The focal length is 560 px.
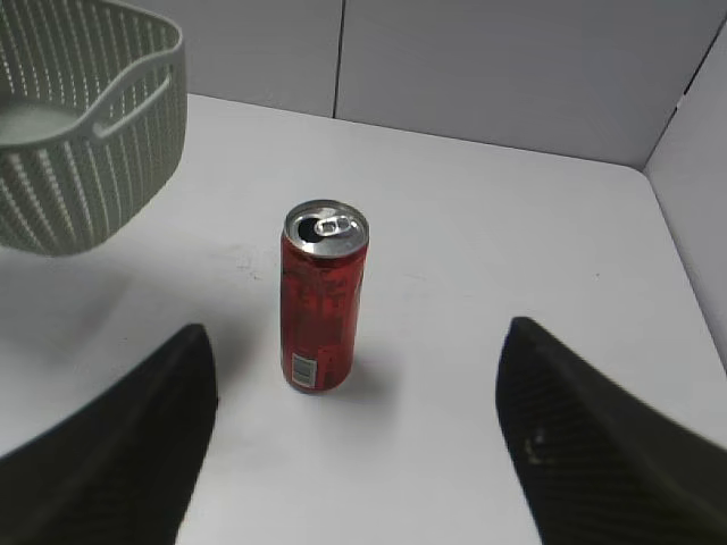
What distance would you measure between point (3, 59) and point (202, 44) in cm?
33.0

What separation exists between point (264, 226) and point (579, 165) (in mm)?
415

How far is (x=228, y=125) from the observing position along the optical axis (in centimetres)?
72.1

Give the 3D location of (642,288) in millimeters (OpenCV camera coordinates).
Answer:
(269, 36, 547)

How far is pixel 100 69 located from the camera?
423mm

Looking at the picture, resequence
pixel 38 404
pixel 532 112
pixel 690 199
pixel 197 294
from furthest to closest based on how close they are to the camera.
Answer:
1. pixel 532 112
2. pixel 690 199
3. pixel 197 294
4. pixel 38 404

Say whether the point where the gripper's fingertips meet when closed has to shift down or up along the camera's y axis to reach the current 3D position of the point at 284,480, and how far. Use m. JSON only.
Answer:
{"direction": "down", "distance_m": 0.127}

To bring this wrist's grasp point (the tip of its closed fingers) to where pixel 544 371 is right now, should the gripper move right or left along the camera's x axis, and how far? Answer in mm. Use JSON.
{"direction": "right", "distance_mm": 32}

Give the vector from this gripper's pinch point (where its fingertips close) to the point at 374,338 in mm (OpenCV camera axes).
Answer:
(8, 48, 350)

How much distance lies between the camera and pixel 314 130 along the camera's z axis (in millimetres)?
732

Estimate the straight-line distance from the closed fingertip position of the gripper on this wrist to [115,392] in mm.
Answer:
50

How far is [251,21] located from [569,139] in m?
0.426

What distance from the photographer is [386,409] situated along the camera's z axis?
42.1 cm

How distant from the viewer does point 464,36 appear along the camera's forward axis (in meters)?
0.654

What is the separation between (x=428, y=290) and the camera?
20.51 inches

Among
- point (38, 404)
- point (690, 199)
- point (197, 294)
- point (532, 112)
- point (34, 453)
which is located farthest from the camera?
point (532, 112)

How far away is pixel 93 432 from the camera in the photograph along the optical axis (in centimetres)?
7.7

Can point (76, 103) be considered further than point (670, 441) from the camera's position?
Yes

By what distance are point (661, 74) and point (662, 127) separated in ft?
0.230

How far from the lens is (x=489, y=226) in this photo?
0.603 meters

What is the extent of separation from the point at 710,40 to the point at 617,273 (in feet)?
0.935

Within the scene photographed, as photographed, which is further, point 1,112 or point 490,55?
point 490,55

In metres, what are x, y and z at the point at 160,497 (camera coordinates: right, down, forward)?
(-0.033, 0.039, 0.090)

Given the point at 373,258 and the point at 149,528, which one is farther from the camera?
the point at 373,258

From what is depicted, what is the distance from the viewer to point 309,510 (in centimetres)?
36.0

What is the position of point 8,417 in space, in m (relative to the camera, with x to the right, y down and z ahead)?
(-0.249, 0.115, 0.392)

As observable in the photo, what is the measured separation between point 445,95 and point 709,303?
0.375 metres
